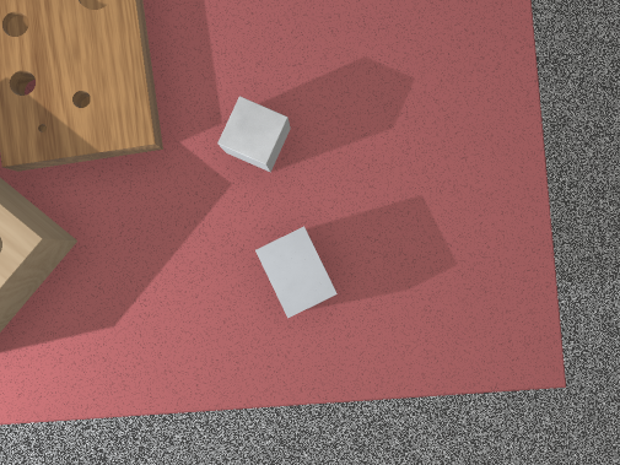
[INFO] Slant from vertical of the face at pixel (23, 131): 90°
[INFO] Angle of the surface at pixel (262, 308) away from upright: 90°
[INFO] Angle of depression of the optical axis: 87°
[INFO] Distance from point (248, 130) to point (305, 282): 16 cm
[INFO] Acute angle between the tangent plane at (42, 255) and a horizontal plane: 90°
